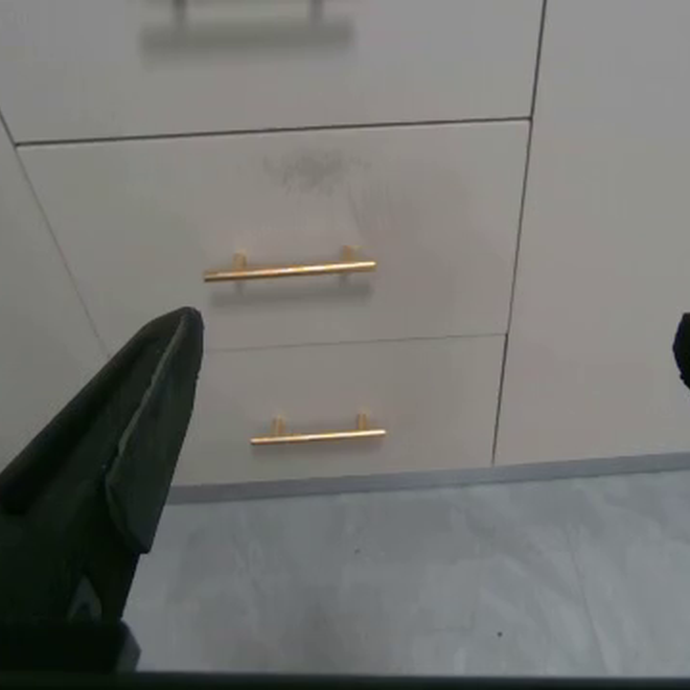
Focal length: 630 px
what length is the beige drawer at (160, 204)
Tell me briefly.
Answer:
Approximately 41.8 centimetres.
distance from camera to the beige drawer at (160, 204)? Tell me briefly.
Answer:
Around 54.4 centimetres.
